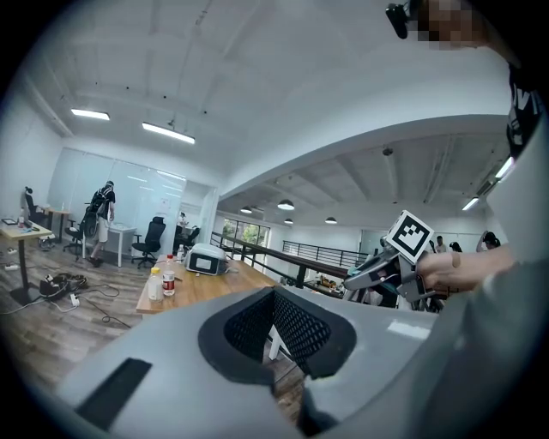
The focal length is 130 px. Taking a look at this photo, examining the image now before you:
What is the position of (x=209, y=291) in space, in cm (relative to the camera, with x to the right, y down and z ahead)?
(-41.6, 45.7, 73.2)

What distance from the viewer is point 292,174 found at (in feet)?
14.637

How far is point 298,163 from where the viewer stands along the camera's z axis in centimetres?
159.3

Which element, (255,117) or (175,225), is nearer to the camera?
(255,117)

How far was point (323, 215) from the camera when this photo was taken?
6629 mm

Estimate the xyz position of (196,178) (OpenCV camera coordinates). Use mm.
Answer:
(-2291, -1262, 3432)

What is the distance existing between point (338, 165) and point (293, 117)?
2.390m

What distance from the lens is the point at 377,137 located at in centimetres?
86.2

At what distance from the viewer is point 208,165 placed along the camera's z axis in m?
3.584

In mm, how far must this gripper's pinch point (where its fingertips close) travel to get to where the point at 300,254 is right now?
7730

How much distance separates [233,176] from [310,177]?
270.0 centimetres

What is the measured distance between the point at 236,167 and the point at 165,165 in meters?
2.099

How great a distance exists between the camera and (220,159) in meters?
3.777

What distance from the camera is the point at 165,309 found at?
42.8cm

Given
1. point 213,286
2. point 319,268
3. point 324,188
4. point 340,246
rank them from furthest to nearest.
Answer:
point 340,246
point 324,188
point 319,268
point 213,286

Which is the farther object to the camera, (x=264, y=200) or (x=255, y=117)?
(x=264, y=200)

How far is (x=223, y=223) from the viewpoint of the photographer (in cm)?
675.5

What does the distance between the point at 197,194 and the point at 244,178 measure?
398.2 centimetres

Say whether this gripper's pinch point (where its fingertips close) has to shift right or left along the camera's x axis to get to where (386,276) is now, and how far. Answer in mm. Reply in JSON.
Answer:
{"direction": "right", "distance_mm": 199}

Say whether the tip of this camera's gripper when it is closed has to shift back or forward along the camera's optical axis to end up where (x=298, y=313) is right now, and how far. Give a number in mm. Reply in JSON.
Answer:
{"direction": "back", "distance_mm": 32}

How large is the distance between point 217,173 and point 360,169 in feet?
14.526

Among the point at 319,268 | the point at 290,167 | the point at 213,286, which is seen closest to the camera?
the point at 213,286

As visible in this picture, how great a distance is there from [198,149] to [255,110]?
216.8 cm

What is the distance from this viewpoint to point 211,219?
3.816 meters

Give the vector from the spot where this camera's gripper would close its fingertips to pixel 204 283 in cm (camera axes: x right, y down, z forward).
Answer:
(-50.8, 39.9, 70.9)

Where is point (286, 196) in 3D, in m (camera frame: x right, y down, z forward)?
(0.654, -1.211, 6.366)

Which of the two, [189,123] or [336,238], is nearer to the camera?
[189,123]
